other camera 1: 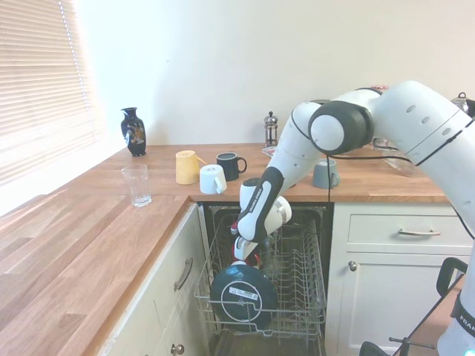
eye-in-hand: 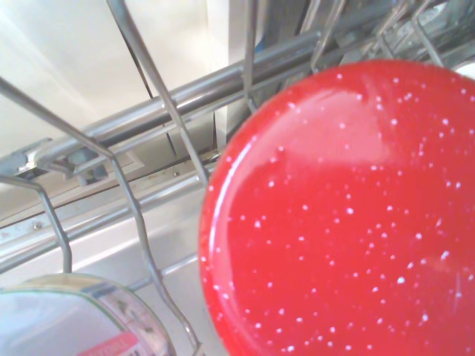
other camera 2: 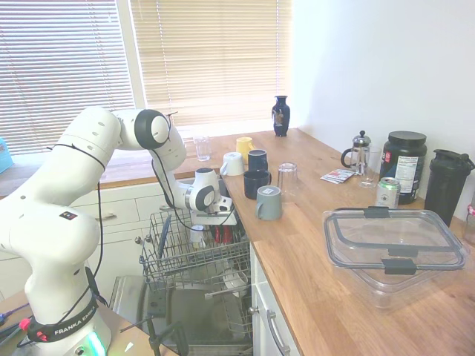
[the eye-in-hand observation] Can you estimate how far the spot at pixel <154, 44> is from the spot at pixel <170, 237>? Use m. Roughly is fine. ~0.26 m
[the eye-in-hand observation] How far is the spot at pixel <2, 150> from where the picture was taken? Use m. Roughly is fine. ~0.38 m
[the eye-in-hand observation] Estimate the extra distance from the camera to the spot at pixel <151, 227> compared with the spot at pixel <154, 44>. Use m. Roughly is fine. ~0.20 m
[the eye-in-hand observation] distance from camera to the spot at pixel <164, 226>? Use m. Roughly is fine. ~0.52 m
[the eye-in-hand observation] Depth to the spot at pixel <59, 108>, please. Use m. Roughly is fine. ~0.35 m
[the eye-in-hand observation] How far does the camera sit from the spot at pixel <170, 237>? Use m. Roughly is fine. ~0.51 m
